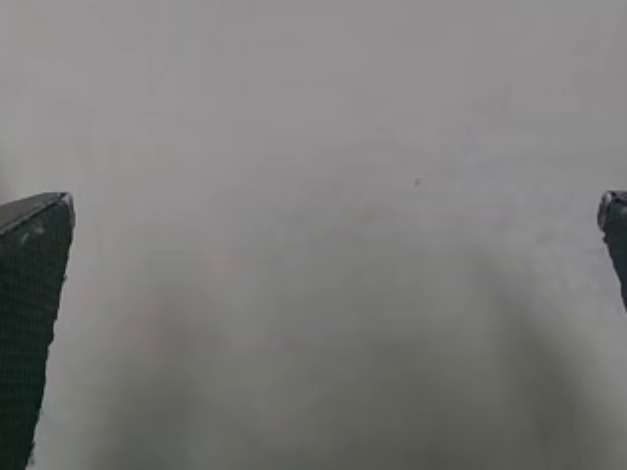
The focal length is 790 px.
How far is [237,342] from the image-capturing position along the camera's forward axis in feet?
0.539

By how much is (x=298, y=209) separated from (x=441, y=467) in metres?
0.066

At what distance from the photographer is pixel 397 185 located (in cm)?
19.6

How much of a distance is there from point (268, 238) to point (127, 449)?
0.056 metres

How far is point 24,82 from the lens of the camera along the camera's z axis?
201 mm

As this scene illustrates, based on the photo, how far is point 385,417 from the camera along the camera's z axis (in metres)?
0.159

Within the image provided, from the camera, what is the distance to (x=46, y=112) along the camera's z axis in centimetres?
19.6

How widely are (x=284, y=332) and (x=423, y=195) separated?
0.174 feet

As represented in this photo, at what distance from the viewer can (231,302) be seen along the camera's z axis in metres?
0.169

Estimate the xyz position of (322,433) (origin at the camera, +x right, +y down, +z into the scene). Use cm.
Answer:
(0.2, 3.8, 15.6)

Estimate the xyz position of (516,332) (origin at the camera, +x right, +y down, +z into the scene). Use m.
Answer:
(0.044, 0.021, 0.175)

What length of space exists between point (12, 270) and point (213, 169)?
4.42 inches

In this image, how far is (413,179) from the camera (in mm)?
198

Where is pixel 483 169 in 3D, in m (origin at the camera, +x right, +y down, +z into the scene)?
(0.043, -0.017, 0.202)

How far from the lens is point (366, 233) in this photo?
18.6cm

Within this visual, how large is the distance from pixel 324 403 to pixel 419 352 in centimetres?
2.4

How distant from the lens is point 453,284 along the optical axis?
0.181 metres
